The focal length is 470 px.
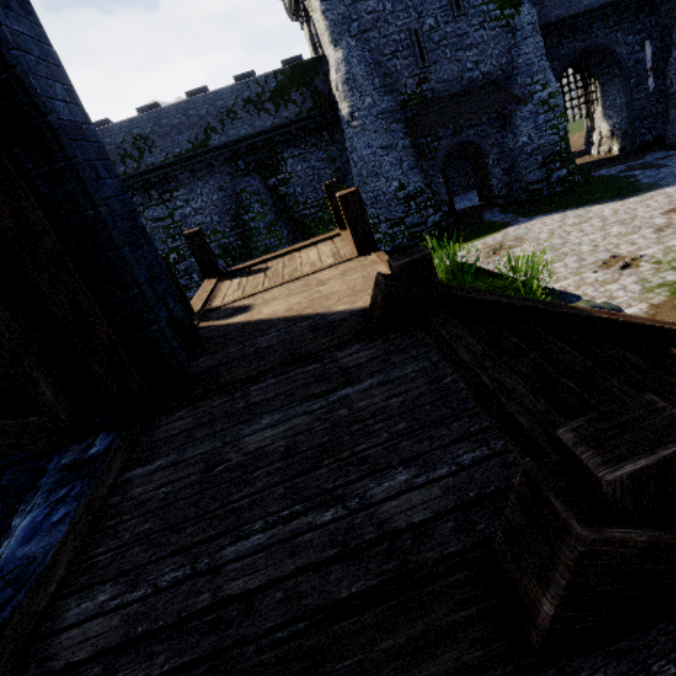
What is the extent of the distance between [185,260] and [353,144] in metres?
11.9

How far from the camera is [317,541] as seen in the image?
7.61 ft

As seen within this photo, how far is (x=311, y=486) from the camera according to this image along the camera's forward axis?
270 centimetres

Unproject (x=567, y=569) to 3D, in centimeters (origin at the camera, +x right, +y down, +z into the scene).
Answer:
(70, 70, 138)

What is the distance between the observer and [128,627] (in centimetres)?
230

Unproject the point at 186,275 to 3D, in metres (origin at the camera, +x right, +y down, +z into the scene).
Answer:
(-8.76, -3.76, 28.18)

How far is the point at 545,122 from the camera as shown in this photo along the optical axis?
2318 centimetres

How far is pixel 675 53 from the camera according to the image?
2444 centimetres

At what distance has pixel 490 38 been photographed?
22.2 metres

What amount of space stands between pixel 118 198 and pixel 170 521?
11.8 feet

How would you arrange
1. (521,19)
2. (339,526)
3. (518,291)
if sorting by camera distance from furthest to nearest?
(521,19) → (518,291) → (339,526)

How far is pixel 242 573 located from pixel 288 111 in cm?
2642

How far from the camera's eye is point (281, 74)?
24.3 m

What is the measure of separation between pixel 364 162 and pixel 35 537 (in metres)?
22.7

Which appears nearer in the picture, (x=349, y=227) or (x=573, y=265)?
(x=349, y=227)

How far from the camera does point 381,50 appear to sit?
22.0 meters

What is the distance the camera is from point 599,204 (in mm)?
19084

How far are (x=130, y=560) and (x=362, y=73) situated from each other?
23825 mm

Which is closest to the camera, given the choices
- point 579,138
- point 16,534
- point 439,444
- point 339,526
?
point 339,526

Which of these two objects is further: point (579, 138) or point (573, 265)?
point (579, 138)

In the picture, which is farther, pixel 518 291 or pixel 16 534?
pixel 518 291

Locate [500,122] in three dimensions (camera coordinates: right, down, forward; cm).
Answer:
(874, -1154, 2368)

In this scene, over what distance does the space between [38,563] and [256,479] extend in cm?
146
